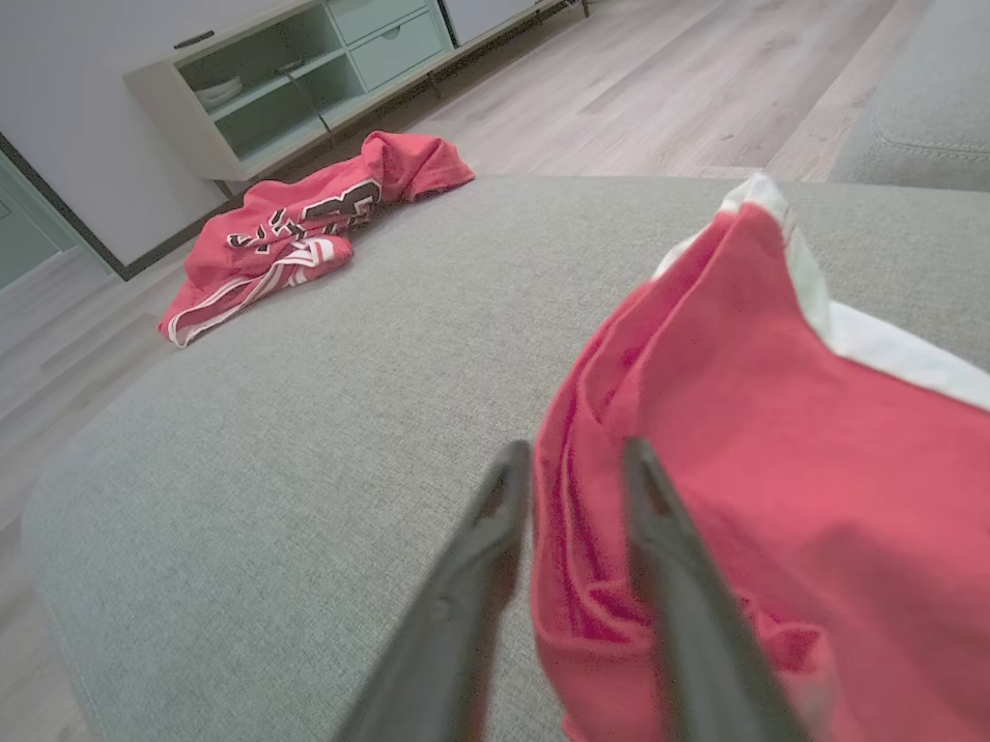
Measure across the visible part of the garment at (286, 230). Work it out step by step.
Actual size ≈ 28.0 cm
Opposite edges: (183, 284), (452, 146)
Apparent size = sqrt((452 - 183)^2 + (284 - 146)^2) = 302 px
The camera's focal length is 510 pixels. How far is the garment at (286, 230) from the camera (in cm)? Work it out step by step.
Depth = focal length * actual size / apparent size = 510 * 28.0 / 302 = 47.3 cm
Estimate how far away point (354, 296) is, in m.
0.38
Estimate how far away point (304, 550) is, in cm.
23.1
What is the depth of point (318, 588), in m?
0.22
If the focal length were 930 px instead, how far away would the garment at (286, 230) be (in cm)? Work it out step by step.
Depth = focal length * actual size / apparent size = 930 * 28.0 / 302 = 86.2 cm
